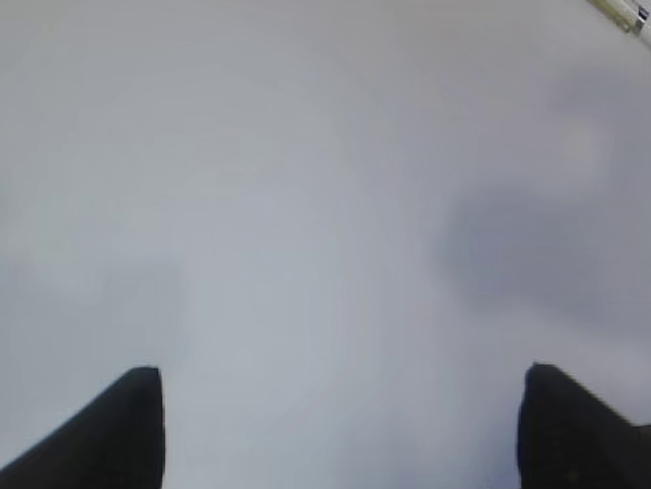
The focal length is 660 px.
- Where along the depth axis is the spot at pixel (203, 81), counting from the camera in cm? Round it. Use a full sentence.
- The depth at the spot at pixel (203, 81) is 39 cm.
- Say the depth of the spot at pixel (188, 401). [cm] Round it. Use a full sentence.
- From where the picture was taken, the spot at pixel (188, 401) is about 35 cm away.
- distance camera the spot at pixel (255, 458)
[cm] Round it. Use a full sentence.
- The range from the camera to the spot at pixel (255, 458) is 35 cm.
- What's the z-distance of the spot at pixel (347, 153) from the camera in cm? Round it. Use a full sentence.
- The image puts the spot at pixel (347, 153) at a depth of 38 cm.
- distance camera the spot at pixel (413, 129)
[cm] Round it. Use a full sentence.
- The depth of the spot at pixel (413, 129) is 38 cm.
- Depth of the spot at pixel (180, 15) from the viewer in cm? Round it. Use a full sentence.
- The image puts the spot at pixel (180, 15) at a depth of 40 cm.
